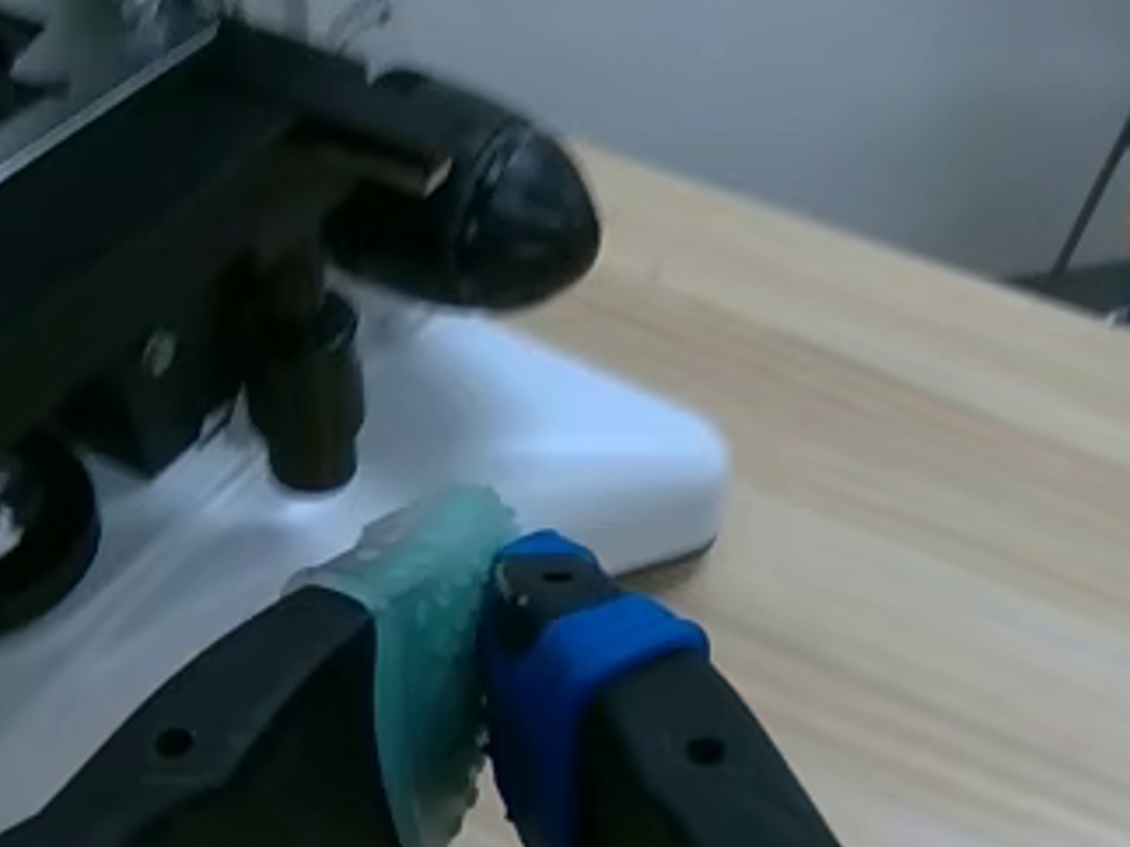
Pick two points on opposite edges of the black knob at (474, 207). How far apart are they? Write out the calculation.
Physical span ~ 4.9 cm
Edge pixels: (442, 303), (508, 111)
Span in the image = sqrt((508 - 442)**2 + (303 - 111)**2) = 203 px
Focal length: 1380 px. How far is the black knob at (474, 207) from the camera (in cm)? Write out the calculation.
Distance from the camera = focal length * physical span / span in the image = 1380 * 4.9 / 203 = 33.3 cm
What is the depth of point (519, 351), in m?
0.412
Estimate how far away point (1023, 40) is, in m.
1.373
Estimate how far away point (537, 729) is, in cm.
10.8
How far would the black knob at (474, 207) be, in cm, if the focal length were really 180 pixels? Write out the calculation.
Distance from the camera = focal length * physical span / span in the image = 180 * 4.9 / 203 = 4.3 cm
